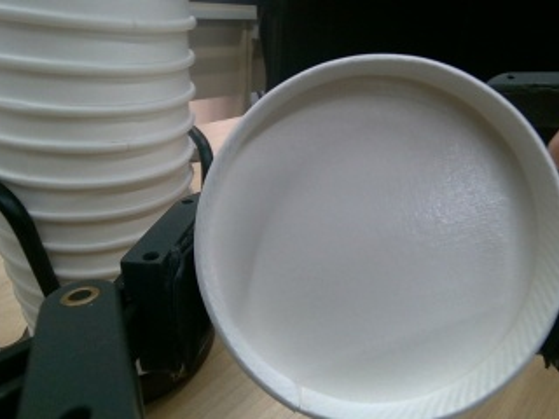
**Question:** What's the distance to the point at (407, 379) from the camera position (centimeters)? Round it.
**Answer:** 7 cm

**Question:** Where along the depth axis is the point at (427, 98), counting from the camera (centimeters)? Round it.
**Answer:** 7 cm

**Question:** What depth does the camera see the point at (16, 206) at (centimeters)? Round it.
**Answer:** 14 cm

